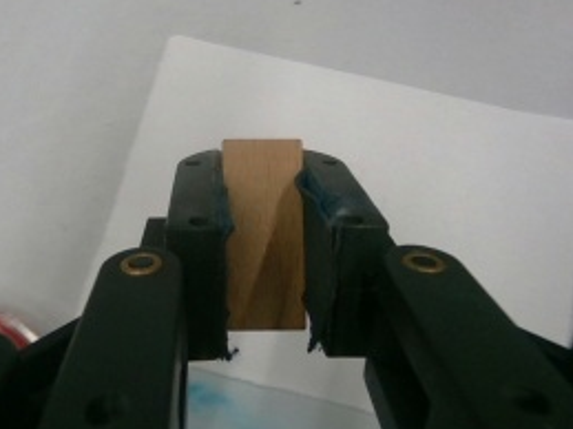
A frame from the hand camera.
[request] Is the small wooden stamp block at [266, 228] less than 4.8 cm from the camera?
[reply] no
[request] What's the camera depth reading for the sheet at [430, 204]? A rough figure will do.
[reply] roughly 16 cm
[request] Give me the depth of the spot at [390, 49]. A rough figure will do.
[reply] roughly 17 cm
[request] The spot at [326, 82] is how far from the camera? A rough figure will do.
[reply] roughly 17 cm
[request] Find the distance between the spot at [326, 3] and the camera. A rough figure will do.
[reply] roughly 17 cm
